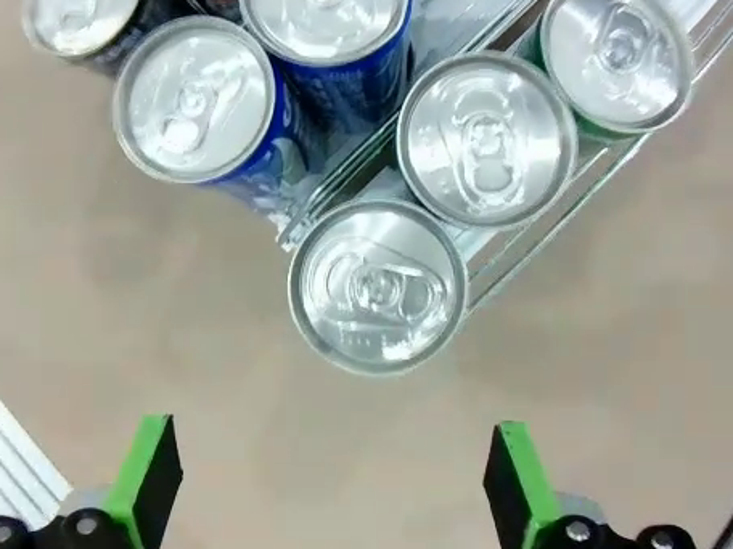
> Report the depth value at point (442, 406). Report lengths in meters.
0.31 metres or so.
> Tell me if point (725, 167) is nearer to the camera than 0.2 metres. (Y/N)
N.
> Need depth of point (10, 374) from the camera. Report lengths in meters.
0.33 metres from the camera.
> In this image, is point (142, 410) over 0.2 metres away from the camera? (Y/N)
Y.
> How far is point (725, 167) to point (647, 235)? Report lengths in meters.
Approximately 0.07 metres.
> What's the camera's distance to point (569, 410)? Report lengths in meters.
Close to 0.31 metres.
